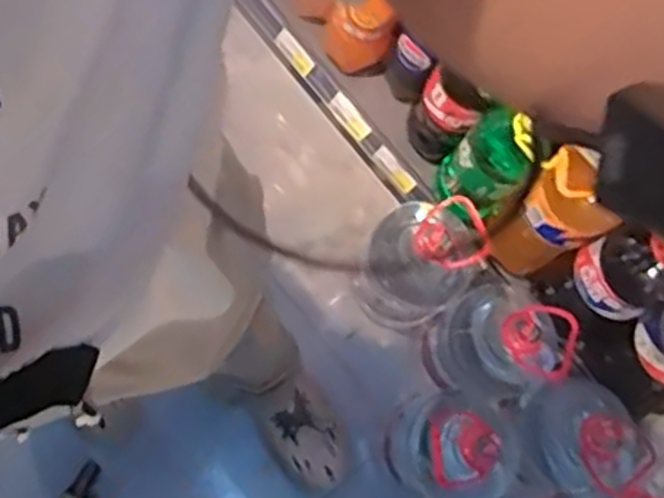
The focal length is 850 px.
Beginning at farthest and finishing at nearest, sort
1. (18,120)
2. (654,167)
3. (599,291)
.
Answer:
(599,291) → (18,120) → (654,167)

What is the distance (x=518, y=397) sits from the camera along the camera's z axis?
130.2cm

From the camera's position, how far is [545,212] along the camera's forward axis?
1.12 meters

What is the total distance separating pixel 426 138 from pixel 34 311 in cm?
100.2

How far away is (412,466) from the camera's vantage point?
1324 millimetres

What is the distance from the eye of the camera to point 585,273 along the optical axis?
1.14 meters

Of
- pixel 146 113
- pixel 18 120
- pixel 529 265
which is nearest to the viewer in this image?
pixel 18 120

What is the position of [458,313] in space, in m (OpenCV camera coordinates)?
(0.198, 0.097, 1.395)

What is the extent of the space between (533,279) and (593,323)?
10.6cm

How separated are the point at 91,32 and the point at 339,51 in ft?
3.97

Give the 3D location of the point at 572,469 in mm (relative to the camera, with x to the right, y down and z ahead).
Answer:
(330, 300, 1260)

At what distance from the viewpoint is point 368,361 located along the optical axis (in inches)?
58.58

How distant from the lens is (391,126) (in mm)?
1408

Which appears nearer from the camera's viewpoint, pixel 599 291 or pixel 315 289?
pixel 599 291

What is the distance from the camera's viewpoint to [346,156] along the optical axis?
1.52 meters

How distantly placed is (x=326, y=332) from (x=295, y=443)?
0.744 ft

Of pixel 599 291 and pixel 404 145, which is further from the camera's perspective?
pixel 404 145

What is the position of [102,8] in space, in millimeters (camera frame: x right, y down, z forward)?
(-61, -64, 218)

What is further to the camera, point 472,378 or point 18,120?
point 472,378

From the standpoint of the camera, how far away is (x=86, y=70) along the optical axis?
0.24 meters

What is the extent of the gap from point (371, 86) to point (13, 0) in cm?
124.9

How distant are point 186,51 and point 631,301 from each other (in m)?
0.95

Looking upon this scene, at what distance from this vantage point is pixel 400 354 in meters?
1.49
